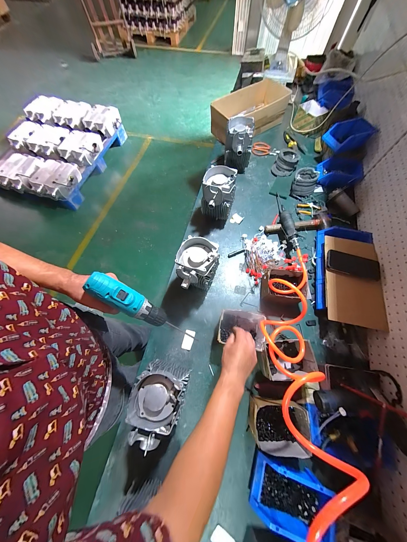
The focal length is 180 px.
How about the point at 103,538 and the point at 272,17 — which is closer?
the point at 103,538

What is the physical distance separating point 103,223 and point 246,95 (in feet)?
4.840

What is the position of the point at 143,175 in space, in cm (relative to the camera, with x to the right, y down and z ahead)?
(-65.1, -103.4, 193.3)

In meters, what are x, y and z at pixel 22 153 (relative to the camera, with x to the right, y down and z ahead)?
(-1.623, -1.059, 1.610)

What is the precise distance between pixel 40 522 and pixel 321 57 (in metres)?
2.363

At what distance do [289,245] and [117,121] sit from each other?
2.215 metres

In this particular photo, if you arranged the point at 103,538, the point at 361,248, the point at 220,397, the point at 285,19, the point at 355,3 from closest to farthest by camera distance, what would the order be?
the point at 103,538
the point at 220,397
the point at 361,248
the point at 285,19
the point at 355,3

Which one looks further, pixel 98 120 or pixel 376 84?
pixel 98 120

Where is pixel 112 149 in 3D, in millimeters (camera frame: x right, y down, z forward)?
(-1088, -1458, 2150)

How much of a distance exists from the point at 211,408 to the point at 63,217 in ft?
7.072

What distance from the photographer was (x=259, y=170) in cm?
99.5

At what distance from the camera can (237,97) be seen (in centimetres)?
104.9

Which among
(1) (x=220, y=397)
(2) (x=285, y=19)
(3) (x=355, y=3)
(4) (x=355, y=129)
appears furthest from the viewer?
(3) (x=355, y=3)

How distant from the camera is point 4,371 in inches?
6.65

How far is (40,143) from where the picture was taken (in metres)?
1.671

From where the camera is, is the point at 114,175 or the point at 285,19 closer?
the point at 285,19

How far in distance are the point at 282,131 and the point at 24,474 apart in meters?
1.589

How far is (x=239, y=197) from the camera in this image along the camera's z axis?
0.894 metres

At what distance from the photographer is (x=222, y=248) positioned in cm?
79.3

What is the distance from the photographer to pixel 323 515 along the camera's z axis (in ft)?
0.687

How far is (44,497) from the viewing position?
0.552ft

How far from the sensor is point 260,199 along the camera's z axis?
0.891 m

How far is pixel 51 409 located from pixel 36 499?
6.7 cm
